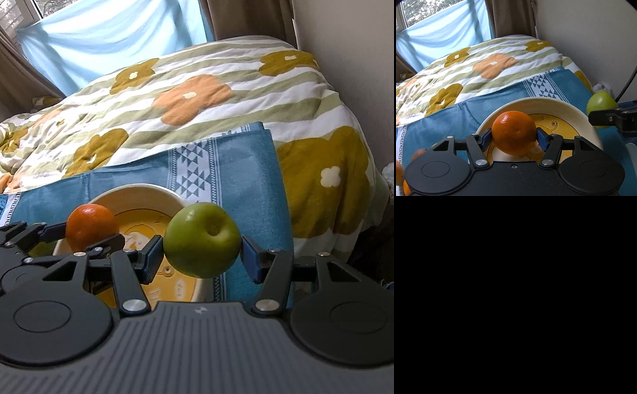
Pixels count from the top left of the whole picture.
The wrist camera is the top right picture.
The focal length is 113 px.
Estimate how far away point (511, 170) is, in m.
0.06
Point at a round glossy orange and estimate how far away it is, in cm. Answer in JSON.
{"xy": [514, 132], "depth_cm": 12.1}
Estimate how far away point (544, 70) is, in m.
0.60
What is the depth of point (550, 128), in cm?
18.9
